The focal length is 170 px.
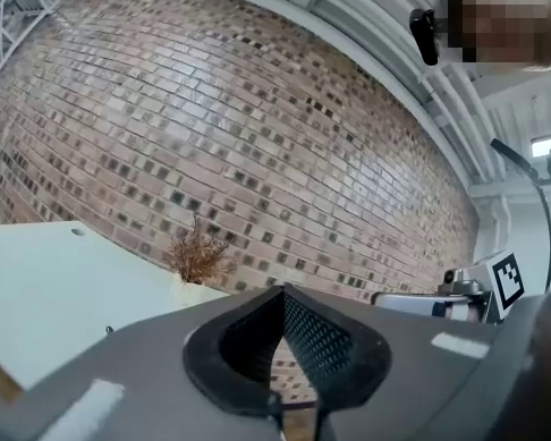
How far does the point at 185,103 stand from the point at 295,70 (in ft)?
1.993

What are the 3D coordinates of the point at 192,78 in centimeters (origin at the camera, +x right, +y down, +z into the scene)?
(-39.2, -64.7, 59.5)

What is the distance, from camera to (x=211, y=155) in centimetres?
65.2

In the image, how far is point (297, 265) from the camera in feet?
2.571

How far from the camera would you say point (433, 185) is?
112.4 cm

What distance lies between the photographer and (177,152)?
61.1cm

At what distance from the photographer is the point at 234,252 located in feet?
2.296

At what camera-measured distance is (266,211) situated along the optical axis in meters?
0.730

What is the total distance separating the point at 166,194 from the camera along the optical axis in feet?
2.002

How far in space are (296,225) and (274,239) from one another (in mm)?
119

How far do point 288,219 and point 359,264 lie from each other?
1.655 feet

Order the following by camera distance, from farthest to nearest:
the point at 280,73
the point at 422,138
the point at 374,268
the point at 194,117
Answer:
the point at 422,138 → the point at 374,268 → the point at 280,73 → the point at 194,117

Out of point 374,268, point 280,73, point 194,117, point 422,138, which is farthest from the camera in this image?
point 422,138

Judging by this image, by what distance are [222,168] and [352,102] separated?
862 mm

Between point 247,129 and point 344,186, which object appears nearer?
point 247,129

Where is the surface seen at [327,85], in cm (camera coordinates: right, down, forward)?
(29.7, -77.3, 79.0)

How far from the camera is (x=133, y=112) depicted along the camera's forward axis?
53.6cm

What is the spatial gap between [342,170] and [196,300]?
2.821ft

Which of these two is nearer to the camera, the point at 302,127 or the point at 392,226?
the point at 302,127

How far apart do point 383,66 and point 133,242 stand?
6.669 feet

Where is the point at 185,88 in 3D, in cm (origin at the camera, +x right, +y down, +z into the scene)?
(-41.2, -58.4, 59.2)

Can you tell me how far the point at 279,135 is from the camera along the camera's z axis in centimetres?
72.8

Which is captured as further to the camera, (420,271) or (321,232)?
(420,271)
